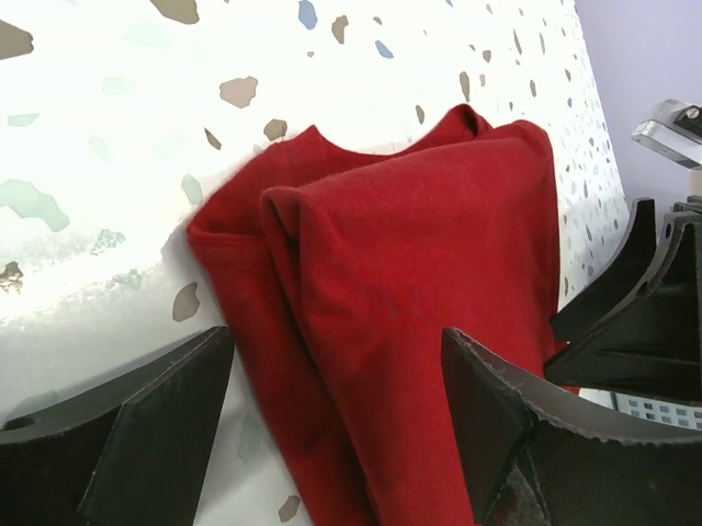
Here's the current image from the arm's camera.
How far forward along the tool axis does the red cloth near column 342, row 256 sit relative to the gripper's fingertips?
2.0 centimetres

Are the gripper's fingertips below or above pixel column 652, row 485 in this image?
above

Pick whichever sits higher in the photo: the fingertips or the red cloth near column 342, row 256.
the red cloth near column 342, row 256

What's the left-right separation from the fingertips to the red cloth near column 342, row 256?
0.3 centimetres to the right

